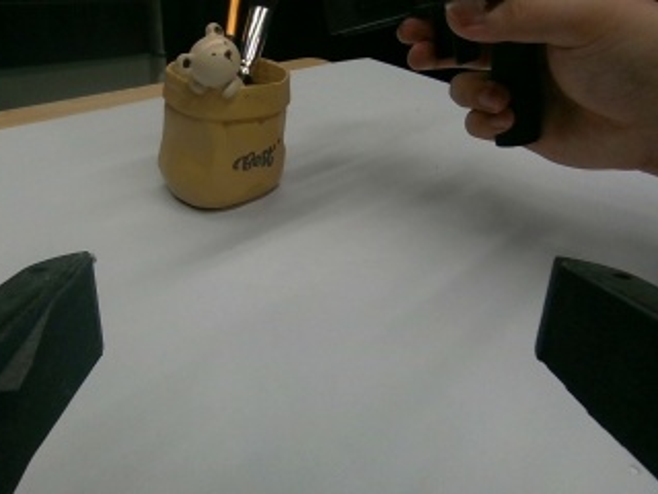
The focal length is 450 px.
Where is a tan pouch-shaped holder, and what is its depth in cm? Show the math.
Location: (223, 145)
Edge pixels: (163, 133), (282, 133)
Apparent size = 282 - 163 = 119 px
True size ≈ 7.4 cm
Depth = focal length * true size / apparent size = 450 * 7.4 / 119 = 28.0 cm
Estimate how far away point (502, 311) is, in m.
0.23
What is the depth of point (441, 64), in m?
0.29
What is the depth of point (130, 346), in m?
0.19
